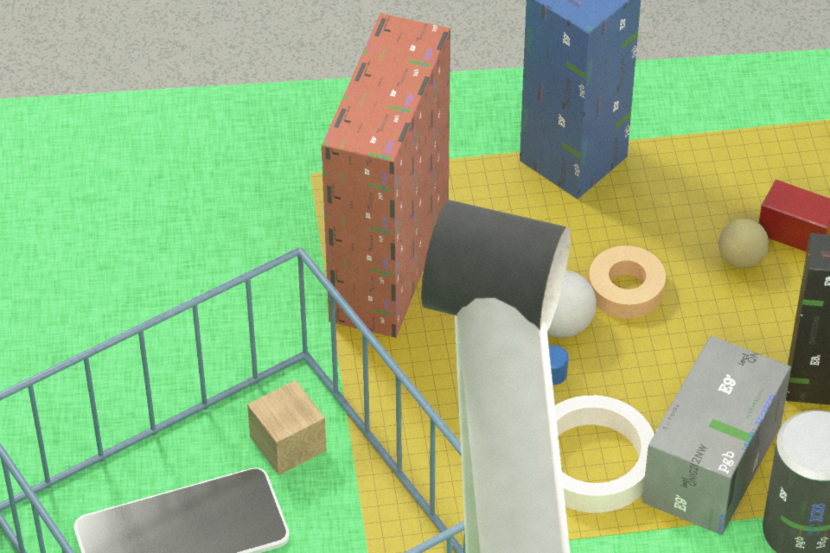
Operator: Looking at this photo, what's the depth of point (196, 492)?
Robot: 2.18 m
Operator: Please report the distance between the lens and the cube at (287, 427).
Robot: 2.17 m
Operator: Depth estimate for the ball at (743, 243), please.
Robot: 2.31 m
Operator: Guess how far the box at (387, 170) is from the lens.
Robot: 2.13 m
Operator: Where along the depth axis is point (644, 257), counting from the camera?
Robot: 2.32 m
